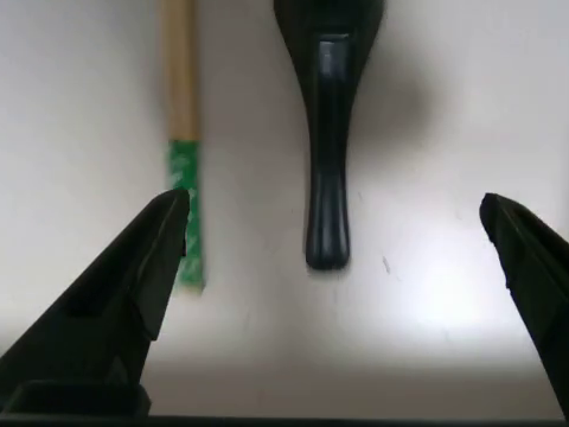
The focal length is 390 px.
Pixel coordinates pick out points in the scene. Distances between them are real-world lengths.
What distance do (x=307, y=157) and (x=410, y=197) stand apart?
51 millimetres

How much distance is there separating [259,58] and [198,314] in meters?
0.13

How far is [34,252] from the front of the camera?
0.647 feet

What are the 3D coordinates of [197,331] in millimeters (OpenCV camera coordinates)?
(-45, 61, 204)

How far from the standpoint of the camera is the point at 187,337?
20.6 cm

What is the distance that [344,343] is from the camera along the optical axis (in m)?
0.20

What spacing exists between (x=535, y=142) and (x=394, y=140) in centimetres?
6.2

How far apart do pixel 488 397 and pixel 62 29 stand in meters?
0.27

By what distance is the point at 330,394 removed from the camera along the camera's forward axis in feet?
0.69

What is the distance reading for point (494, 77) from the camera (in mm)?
159

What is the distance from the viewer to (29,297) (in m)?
0.21

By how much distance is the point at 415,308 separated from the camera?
0.19m

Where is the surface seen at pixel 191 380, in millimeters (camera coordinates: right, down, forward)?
(-50, 90, 213)

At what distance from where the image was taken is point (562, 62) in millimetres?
155

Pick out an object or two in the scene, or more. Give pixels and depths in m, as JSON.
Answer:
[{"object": "chopsticks", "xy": [183, 154], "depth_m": 0.172}, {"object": "black spoon", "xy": [328, 154], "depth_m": 0.163}]
